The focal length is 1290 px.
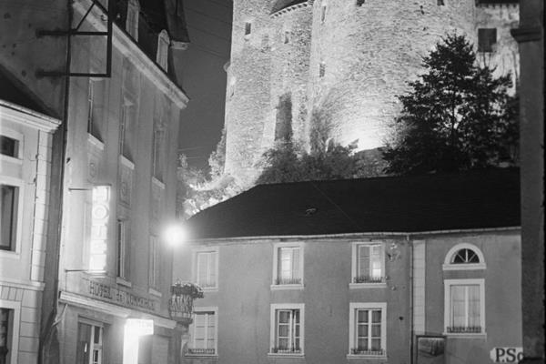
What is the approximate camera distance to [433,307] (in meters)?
38.1

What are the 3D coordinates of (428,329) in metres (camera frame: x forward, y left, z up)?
(37.97, -4.57, -4.36)

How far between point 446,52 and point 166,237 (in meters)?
37.2

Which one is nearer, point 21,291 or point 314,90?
point 21,291

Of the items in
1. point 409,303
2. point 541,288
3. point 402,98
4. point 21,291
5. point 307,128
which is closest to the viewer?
point 541,288

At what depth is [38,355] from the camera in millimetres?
21859

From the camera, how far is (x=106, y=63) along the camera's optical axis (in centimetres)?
2455

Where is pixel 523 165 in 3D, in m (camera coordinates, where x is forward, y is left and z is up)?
(12.48, -2.43, 0.16)

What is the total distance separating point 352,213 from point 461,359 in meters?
6.39

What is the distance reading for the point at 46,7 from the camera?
76.1 feet

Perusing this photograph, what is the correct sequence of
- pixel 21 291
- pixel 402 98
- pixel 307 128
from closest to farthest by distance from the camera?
pixel 21 291 < pixel 402 98 < pixel 307 128

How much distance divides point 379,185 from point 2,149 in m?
23.3

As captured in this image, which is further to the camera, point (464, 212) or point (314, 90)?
point (314, 90)

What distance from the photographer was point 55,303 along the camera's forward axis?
22.2 meters

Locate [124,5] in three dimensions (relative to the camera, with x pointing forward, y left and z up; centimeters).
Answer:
(2706, 313, 372)

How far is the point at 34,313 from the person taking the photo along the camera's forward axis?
21906 millimetres

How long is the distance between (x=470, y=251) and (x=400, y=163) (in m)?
20.5

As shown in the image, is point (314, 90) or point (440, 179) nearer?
point (440, 179)

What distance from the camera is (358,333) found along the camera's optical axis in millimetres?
38969

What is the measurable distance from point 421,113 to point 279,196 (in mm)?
19076

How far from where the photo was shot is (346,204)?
138 feet

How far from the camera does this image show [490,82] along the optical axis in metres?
63.9

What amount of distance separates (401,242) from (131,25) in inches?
559
